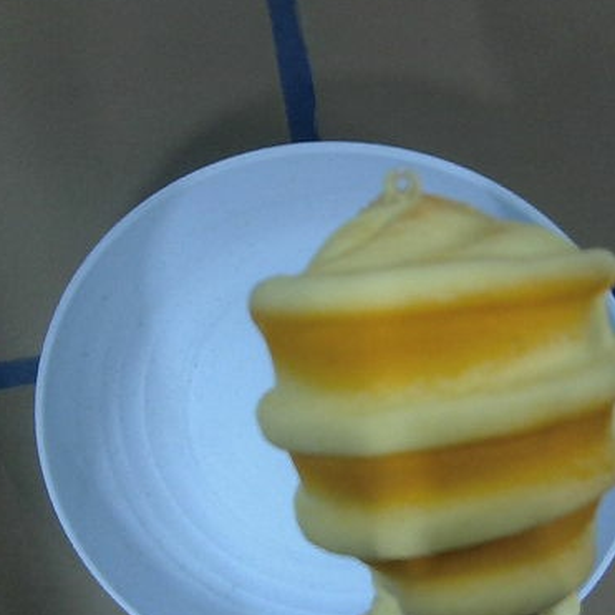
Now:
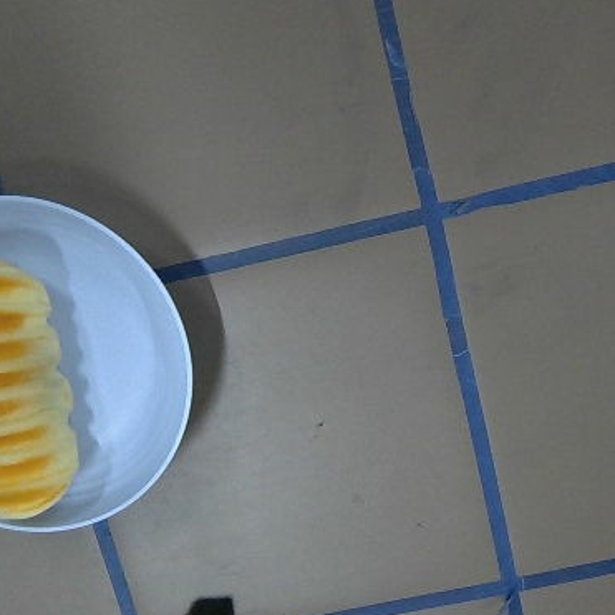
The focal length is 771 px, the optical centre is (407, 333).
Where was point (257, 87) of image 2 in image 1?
out of view
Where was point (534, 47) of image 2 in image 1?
out of view
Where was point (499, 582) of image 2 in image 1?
out of view
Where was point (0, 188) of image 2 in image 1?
[312, 118]
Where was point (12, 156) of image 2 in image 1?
[343, 62]
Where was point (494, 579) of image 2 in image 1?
out of view
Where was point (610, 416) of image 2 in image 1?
out of view
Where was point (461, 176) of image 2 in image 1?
out of view
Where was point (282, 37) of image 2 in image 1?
out of view
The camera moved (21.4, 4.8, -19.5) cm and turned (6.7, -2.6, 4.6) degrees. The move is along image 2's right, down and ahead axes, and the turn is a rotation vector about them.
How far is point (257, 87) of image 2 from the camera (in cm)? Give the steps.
Match in image 1: out of view, so can't triangulate
Estimated depth ≈ 43.3 cm
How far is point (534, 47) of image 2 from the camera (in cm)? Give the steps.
Match in image 1: out of view, so can't triangulate
Estimated depth ≈ 42.4 cm
